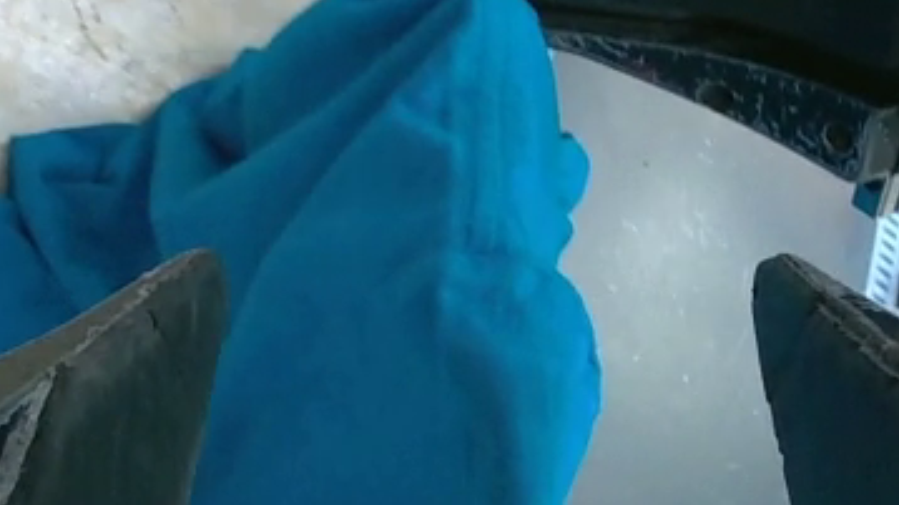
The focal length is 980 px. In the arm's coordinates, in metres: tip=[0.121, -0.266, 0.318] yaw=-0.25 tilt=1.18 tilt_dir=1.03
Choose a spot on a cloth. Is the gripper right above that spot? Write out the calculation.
Cloth: pixel (380, 177)
Going straight down, the gripper lands at: (320, 303)
Gap right in the image ≈ 0.012 m
Gap up in the image ≈ 0.028 m
Image right, in the arm's axes = (cos(yaw), sin(yaw)) = (cos(-0.25), sin(-0.25)) = (0.969, -0.247)
Image up, in the arm's axes = (-sin(yaw), cos(yaw)) = (0.247, 0.969)
Move = gap right × image right + gap up × image up = 0.012 × (0.969, -0.247) + 0.028 × (0.247, 0.969) = (0.019, 0.024) m
Target = tip + move = (0.121, -0.266) + (0.019, 0.024) = (0.140, -0.242) m
Distance to move = √(0.019² + 0.024²) = 0.031 m
Lined up (within 0.02 m)? 0.031 ≥ 0.02, so no
